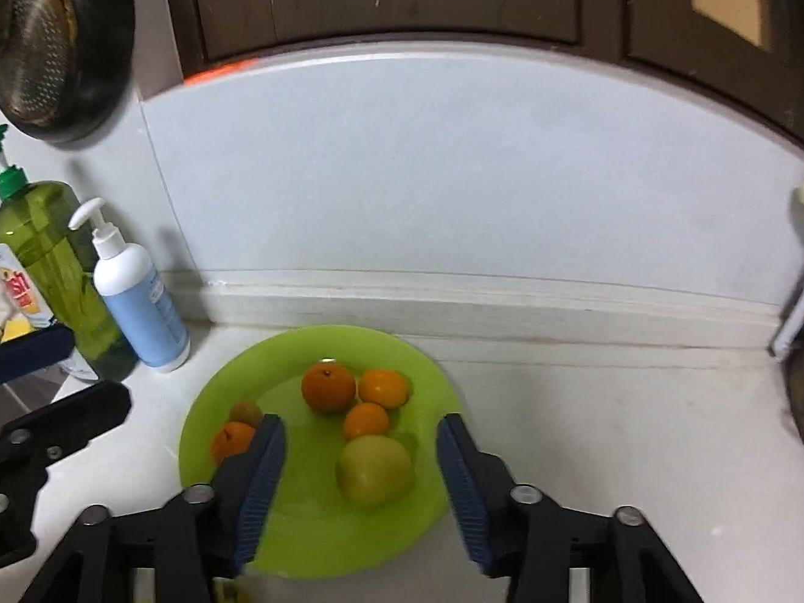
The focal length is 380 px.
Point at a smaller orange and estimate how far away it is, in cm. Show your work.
Pixel: (367, 417)
Edges: (343, 424), (387, 415)
Size in pixels = √((387 - 343)² + (424 - 415)²) = 45 px
True size ≈ 3.2 cm
Depth = focal length × true size / size in pixels = 380 × 3.2 / 45 = 27.0 cm
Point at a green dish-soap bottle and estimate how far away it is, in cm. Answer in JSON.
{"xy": [43, 261], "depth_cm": 23.7}
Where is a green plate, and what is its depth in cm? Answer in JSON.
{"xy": [317, 535], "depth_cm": 21.9}
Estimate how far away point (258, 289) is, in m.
0.365
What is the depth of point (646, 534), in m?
0.054
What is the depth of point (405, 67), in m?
0.209
